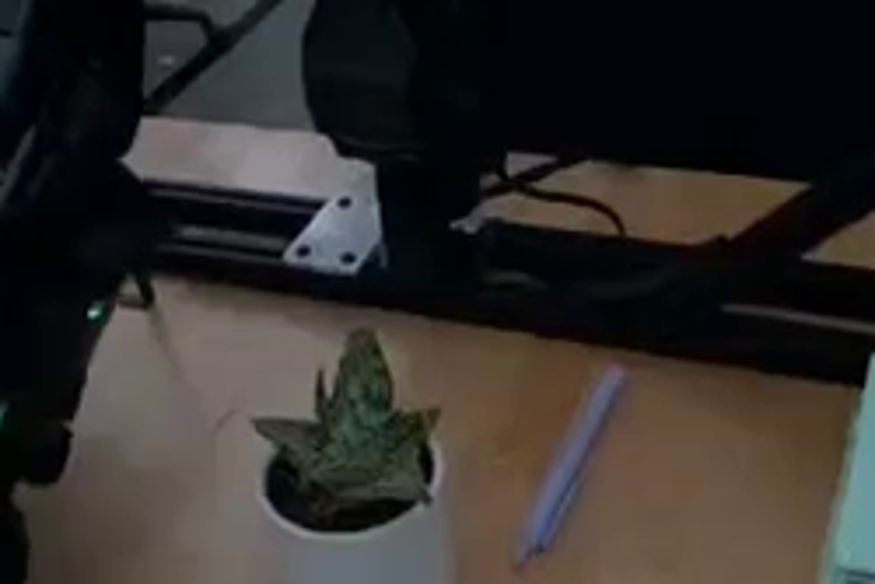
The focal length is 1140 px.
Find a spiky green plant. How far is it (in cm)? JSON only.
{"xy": [358, 452], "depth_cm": 43.3}
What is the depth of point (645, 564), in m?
0.492
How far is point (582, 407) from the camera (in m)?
0.570
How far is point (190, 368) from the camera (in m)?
0.641
